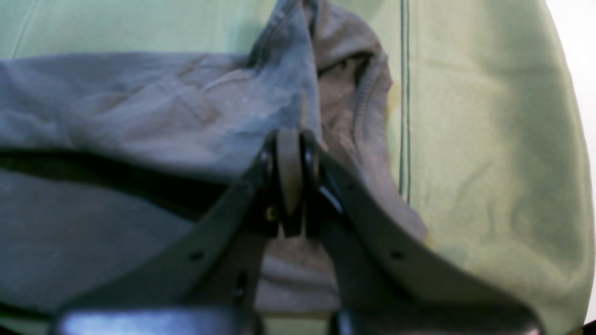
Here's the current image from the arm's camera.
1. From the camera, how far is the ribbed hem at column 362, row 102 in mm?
225
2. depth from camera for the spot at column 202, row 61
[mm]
211
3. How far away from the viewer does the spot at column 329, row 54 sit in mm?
196
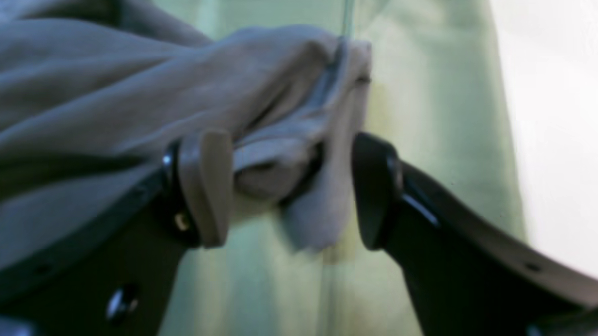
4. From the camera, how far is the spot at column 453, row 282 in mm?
66
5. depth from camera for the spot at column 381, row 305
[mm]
209
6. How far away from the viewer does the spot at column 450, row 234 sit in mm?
65
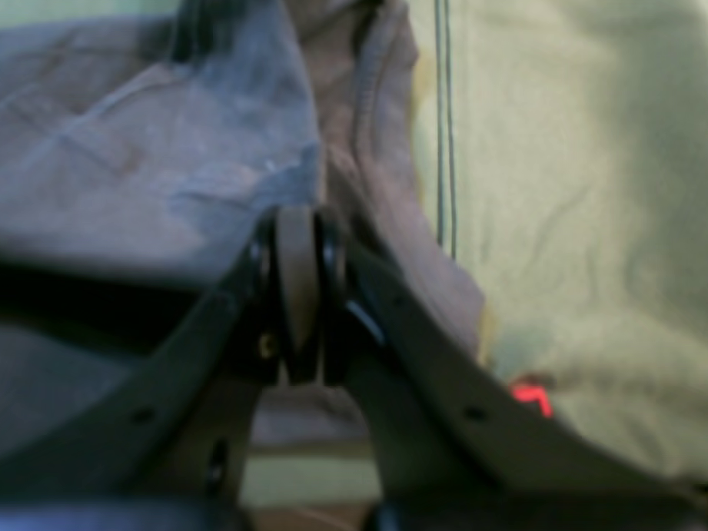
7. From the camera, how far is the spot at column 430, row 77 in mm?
231
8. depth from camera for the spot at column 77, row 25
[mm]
186
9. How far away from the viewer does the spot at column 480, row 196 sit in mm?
222
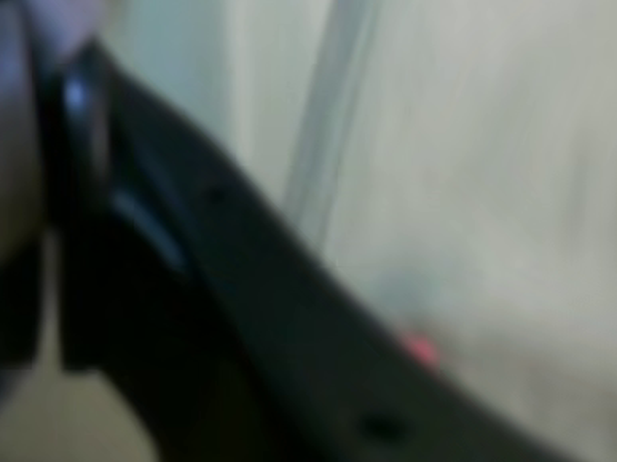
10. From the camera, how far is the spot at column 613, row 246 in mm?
276
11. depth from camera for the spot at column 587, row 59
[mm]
272
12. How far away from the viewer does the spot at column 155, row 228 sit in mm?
82
